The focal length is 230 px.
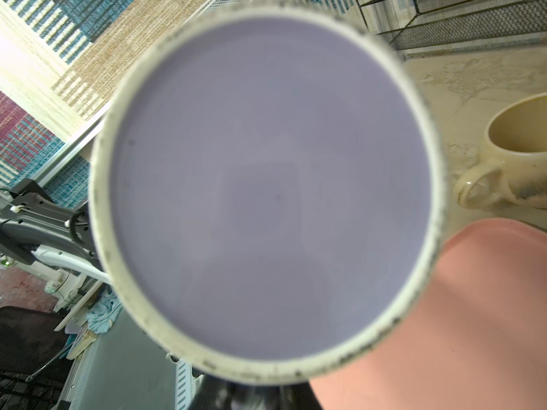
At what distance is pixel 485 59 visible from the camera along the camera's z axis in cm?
48.0

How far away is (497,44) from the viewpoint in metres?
0.49

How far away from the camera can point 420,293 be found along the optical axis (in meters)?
0.07

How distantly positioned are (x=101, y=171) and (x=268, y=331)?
61 mm

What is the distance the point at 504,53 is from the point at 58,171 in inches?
38.54

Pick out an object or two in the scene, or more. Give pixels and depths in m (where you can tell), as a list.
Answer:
- purple mug [270,192]
- pink tray [483,319]: 0.248 m
- cream mug [541,163]

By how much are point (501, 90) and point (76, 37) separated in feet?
2.67

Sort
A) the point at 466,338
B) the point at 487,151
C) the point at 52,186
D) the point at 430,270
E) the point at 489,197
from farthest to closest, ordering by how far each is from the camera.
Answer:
the point at 52,186
the point at 489,197
the point at 487,151
the point at 466,338
the point at 430,270

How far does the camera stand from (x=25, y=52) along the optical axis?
434mm

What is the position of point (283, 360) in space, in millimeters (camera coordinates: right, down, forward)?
(2, 37, 60)

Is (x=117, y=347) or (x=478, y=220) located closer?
(x=478, y=220)

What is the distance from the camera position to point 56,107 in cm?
48.7

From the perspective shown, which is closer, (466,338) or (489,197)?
(466,338)

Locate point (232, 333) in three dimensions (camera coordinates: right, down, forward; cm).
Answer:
(-1.1, 3.3, 6.3)

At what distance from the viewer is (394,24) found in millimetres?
632

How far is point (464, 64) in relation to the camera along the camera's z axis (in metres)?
0.51

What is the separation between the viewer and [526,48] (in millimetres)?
442
